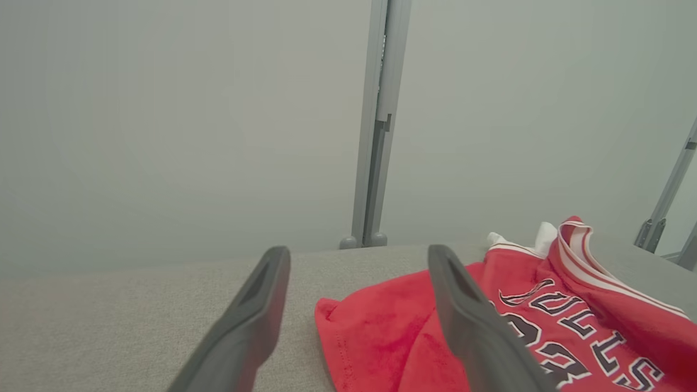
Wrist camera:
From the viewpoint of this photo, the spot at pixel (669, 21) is 80.6 centimetres away.
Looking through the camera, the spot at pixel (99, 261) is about 61.5 centimetres away.
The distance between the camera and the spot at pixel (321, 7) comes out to 58.3 centimetres.
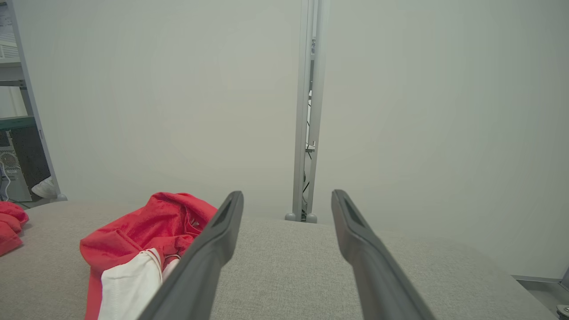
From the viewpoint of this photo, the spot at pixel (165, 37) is 67.0 centimetres away.
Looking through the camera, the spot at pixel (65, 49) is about 71.3 centimetres away.
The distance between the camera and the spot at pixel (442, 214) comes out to 71.0 centimetres.
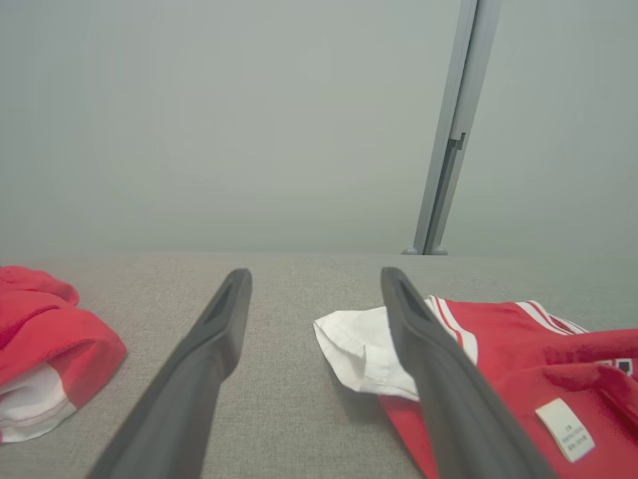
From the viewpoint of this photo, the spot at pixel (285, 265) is 41.7 centimetres away.
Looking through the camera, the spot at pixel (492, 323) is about 27.9 centimetres away.
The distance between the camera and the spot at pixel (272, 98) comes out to 60.9 centimetres.
